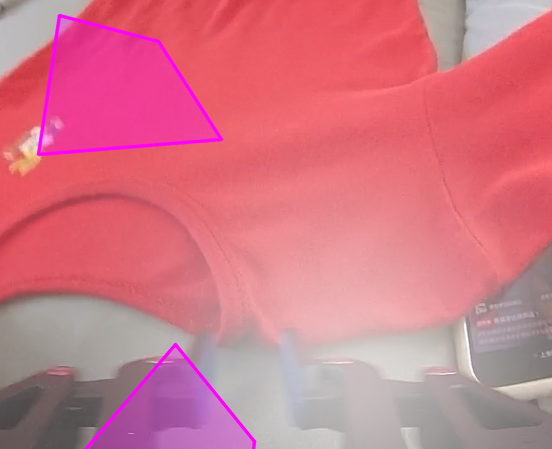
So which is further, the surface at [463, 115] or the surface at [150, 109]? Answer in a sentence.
Given the surface at [463, 115] and the surface at [150, 109], the farther one from the lens is the surface at [150, 109].

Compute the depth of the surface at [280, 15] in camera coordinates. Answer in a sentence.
From the viewpoint of this photo, the surface at [280, 15] is 37.9 cm away.

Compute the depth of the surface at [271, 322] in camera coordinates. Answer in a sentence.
Relative to the camera, the surface at [271, 322] sits at a depth of 18.7 cm.

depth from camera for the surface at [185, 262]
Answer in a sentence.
The photo places the surface at [185, 262] at a depth of 20.9 cm.

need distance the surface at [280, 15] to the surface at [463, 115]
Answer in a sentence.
From the surface at [280, 15] to the surface at [463, 115] it is 21.2 cm.

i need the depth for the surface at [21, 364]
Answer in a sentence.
Looking through the camera, the surface at [21, 364] is about 19.3 cm away.

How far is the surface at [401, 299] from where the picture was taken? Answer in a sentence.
The surface at [401, 299] has a depth from the camera of 19.2 cm.

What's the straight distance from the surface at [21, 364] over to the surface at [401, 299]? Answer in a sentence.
The actual distance between the surface at [21, 364] and the surface at [401, 299] is close to 18.1 cm.

